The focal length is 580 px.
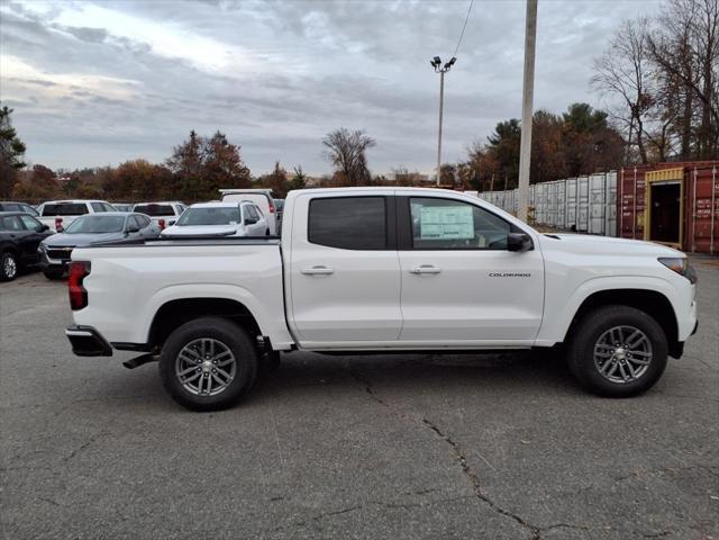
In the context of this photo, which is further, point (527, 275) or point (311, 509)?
point (527, 275)

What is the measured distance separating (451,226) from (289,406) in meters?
2.10

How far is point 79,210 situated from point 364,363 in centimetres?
1648

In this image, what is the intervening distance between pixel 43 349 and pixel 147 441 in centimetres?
378

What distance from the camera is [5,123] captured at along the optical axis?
5197 cm

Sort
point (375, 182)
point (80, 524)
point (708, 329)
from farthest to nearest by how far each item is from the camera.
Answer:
point (375, 182) > point (708, 329) > point (80, 524)

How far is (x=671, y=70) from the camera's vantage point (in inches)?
1069

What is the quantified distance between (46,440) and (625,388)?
470 centimetres

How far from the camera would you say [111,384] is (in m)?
5.82

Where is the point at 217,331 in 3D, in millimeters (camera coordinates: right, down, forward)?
(-1180, 508, 4824)

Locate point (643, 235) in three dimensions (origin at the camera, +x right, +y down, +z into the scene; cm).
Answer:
(934, -113, 1912)

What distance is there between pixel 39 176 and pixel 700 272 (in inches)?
3275

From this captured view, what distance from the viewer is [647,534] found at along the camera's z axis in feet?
9.94

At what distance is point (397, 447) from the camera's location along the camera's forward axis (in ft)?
13.6

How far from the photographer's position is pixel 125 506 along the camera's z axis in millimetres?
3396

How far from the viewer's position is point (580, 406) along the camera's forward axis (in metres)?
4.90

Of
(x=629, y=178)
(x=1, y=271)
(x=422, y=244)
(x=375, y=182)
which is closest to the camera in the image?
(x=422, y=244)

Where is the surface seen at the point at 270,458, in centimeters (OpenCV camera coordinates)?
(-62, 130, 401)

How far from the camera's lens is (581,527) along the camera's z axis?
3.12 meters

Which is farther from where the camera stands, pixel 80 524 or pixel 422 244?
pixel 422 244

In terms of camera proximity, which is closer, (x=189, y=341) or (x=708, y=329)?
(x=189, y=341)

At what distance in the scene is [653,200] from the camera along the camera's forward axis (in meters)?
18.6

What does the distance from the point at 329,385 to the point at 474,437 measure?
1.75 m
